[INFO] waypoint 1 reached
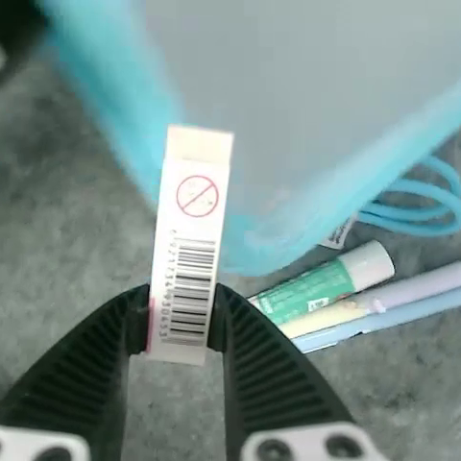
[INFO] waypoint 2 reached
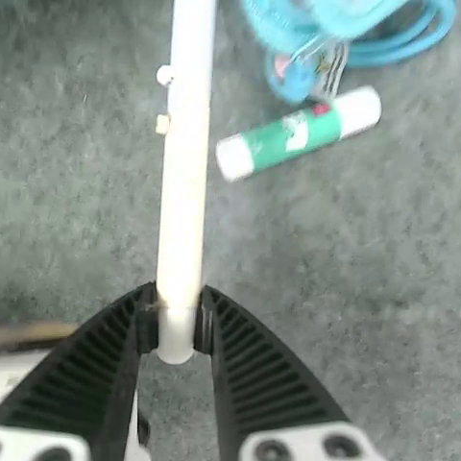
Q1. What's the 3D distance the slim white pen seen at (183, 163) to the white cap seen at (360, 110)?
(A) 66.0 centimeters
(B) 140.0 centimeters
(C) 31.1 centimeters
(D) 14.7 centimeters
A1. (D) 14.7 centimeters

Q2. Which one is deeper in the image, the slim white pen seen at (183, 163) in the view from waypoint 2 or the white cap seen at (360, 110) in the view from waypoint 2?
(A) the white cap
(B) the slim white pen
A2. (A) the white cap

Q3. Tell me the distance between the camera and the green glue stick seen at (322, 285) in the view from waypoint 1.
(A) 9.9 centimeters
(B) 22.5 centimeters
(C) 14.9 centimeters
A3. (B) 22.5 centimeters

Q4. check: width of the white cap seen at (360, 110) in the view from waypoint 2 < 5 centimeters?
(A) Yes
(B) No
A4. (A) Yes

